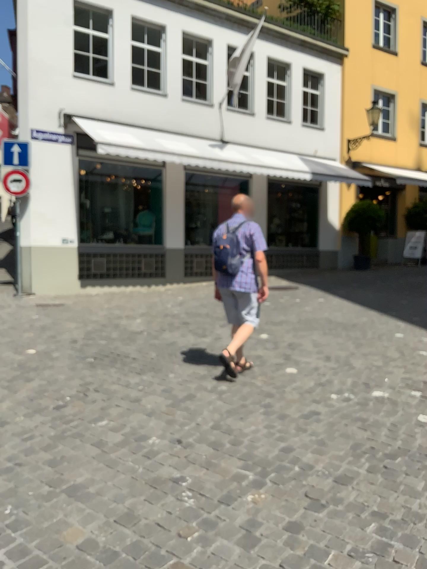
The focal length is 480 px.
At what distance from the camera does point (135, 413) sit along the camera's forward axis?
3.49 metres

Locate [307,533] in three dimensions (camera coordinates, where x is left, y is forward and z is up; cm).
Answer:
(-41, 215, -112)

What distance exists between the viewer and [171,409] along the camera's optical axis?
3.57m

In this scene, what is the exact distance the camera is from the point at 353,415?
3.51 m

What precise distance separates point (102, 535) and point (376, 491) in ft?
4.56

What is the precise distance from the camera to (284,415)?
347cm

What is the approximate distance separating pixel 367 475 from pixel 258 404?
1.14 m

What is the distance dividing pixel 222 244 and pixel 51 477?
7.62ft

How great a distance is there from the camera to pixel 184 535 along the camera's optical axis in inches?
84.4

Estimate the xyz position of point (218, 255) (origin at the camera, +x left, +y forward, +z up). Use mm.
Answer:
(-31, 4262, 241)

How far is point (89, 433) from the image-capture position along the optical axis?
3.17 m

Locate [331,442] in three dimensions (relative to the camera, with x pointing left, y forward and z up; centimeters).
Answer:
(-74, 306, -102)

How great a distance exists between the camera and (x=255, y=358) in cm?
491

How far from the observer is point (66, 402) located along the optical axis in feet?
12.1

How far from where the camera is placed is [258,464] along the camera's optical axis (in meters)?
2.75

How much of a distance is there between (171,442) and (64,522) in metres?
0.91
